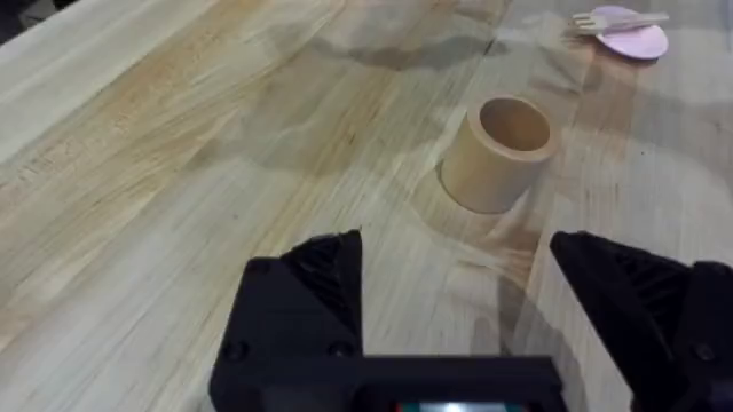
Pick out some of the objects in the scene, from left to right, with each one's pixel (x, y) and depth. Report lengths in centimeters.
1. tan cylindrical cup: [502, 145]; 24.1 cm
2. beige plastic fork: [584, 23]; 39.7 cm
3. pink plate: [648, 42]; 41.1 cm

